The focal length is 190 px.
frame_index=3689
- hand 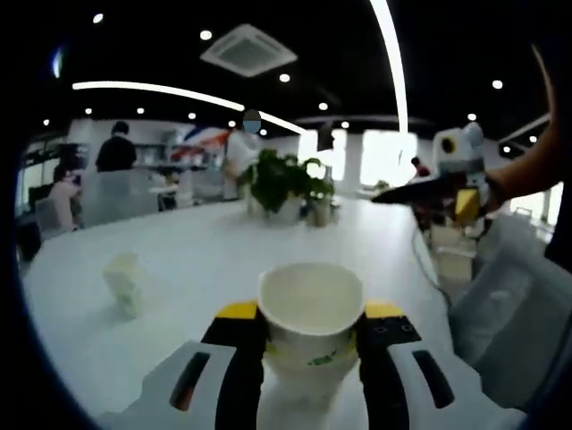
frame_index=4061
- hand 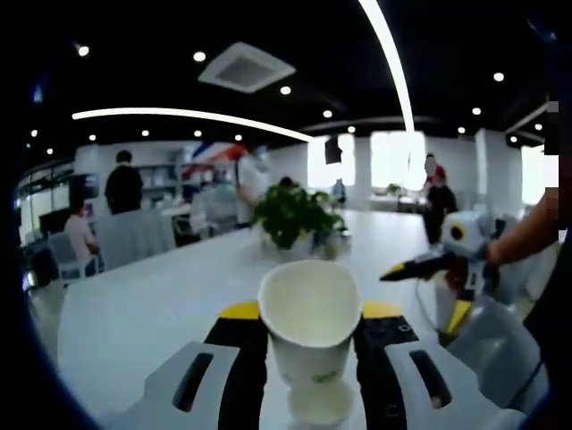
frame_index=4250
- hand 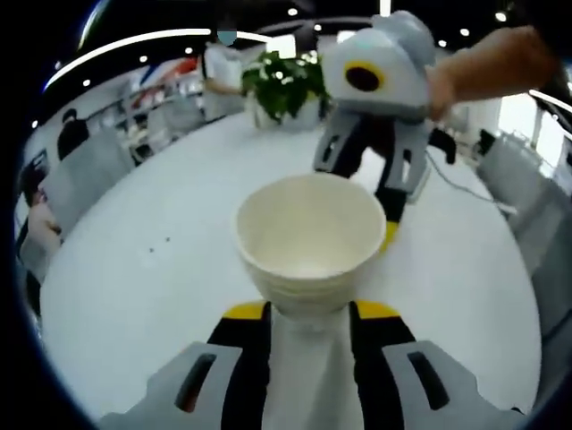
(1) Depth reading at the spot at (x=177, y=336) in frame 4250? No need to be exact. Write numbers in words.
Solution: thirteen centimetres
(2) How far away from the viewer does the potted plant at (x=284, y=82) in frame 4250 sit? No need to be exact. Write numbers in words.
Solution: forty-five centimetres
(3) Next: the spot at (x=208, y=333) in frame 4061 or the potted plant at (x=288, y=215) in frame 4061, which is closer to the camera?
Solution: the spot at (x=208, y=333) in frame 4061
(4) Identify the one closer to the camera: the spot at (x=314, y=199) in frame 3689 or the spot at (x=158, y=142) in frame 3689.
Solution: the spot at (x=314, y=199) in frame 3689
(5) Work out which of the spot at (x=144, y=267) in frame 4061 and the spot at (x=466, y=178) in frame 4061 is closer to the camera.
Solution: the spot at (x=144, y=267) in frame 4061
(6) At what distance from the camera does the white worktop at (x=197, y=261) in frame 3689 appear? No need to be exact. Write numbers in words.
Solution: thirty-eight centimetres
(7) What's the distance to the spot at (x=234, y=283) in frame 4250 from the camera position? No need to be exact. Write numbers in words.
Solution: nineteen centimetres
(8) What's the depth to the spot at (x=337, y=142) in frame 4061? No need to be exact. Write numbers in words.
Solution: one hundred ninety-nine centimetres
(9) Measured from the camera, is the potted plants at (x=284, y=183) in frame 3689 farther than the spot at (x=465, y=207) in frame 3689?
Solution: yes
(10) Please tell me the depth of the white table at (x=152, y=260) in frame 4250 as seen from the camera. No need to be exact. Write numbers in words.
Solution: twenty centimetres
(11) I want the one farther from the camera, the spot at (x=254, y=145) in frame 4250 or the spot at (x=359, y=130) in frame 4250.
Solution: the spot at (x=254, y=145) in frame 4250
